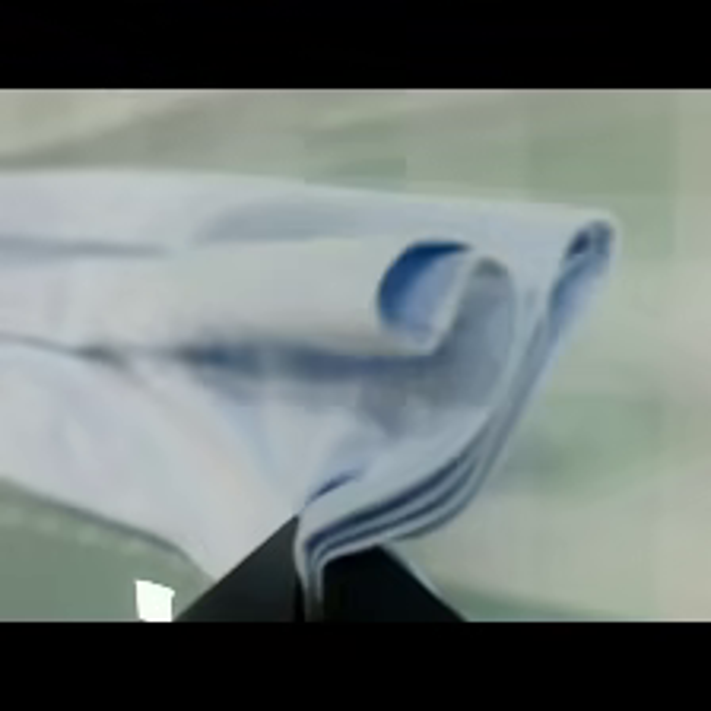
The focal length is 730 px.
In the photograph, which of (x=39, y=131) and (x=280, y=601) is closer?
(x=280, y=601)

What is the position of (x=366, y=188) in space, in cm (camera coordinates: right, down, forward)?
(2.0, -7.0, 24.8)

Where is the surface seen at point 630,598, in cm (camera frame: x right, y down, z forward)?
(10.4, 6.6, 23.7)

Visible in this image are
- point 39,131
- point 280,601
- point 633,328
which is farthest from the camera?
point 39,131

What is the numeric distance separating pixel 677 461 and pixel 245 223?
163 millimetres

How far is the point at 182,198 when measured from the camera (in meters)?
0.278

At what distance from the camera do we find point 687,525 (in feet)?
0.724

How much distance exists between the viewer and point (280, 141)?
0.875ft

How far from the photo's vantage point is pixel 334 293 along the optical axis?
0.246m

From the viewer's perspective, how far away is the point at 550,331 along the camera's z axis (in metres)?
0.220

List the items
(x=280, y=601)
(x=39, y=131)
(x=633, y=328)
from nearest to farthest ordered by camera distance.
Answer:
1. (x=280, y=601)
2. (x=633, y=328)
3. (x=39, y=131)

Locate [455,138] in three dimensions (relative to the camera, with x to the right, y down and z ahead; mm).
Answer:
(47, -82, 232)

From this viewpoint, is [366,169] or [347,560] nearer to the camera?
[347,560]

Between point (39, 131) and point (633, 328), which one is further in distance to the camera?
point (39, 131)

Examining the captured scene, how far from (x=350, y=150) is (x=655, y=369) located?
123mm

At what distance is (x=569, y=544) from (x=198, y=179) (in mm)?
189

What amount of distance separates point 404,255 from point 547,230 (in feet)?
0.145

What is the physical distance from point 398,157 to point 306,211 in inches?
1.42

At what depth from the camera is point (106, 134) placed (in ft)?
1.026

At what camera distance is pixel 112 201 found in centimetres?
29.3

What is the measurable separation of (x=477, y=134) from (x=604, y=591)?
0.154m

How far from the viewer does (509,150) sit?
0.734 ft

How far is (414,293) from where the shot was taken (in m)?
0.234
